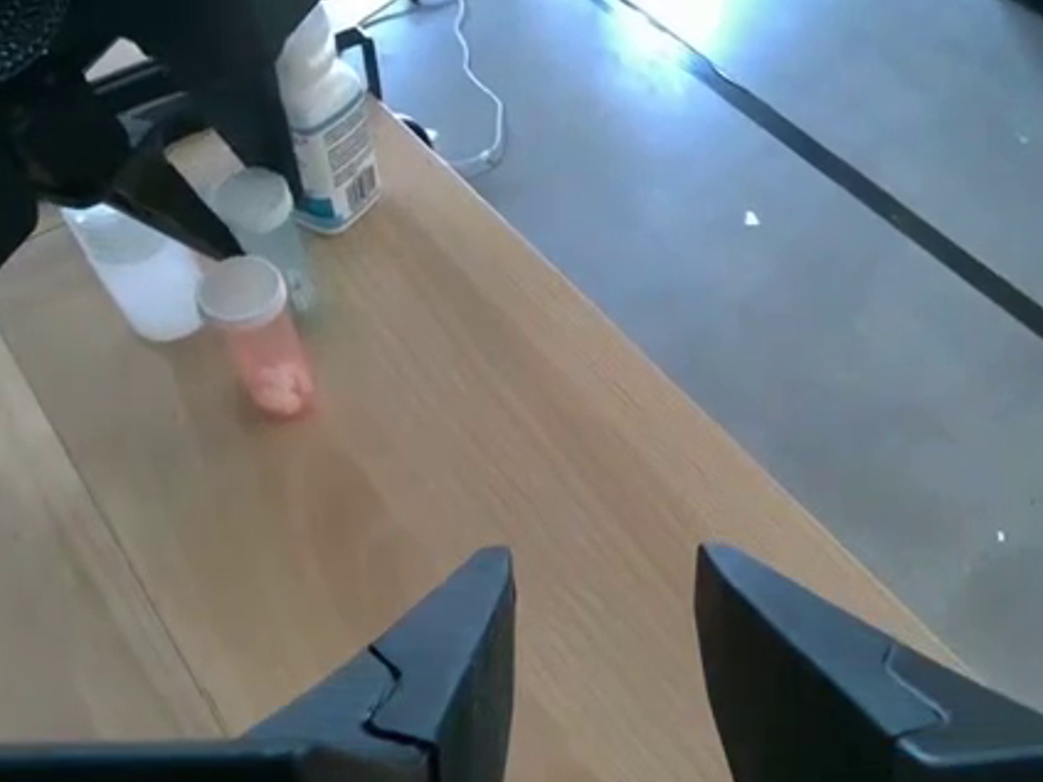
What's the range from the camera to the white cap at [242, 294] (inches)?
Its depth is about 9.8 in.
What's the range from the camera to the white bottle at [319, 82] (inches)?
Its depth is about 11.6 in.
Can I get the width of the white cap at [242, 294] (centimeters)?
Something like 2.7 cm.
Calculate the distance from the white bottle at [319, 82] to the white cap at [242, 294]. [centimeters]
About 9.9 cm apart.
